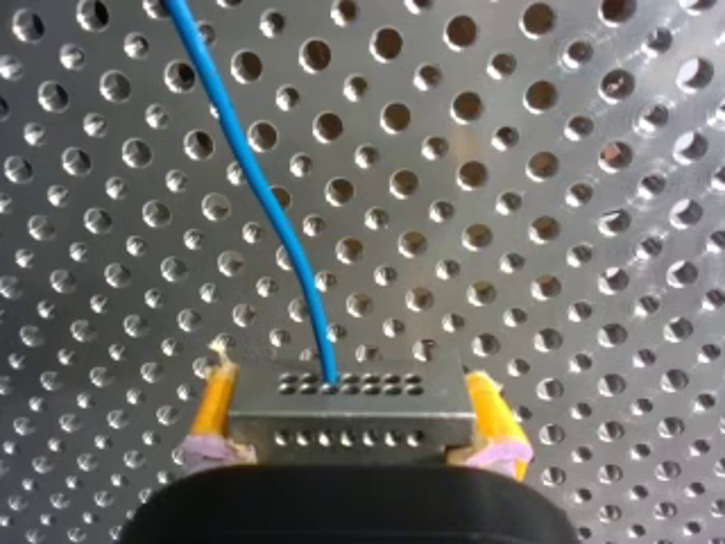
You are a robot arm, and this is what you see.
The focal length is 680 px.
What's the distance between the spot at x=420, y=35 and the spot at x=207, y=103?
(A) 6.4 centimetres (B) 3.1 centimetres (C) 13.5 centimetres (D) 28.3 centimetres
(A) 6.4 centimetres
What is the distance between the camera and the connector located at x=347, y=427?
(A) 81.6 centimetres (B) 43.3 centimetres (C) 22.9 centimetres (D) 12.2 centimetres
(D) 12.2 centimetres
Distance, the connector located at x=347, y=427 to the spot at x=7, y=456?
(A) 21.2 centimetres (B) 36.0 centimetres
(A) 21.2 centimetres
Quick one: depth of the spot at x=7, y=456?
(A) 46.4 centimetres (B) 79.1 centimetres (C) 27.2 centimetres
(C) 27.2 centimetres
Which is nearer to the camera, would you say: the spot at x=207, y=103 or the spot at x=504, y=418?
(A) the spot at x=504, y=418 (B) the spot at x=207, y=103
(A) the spot at x=504, y=418
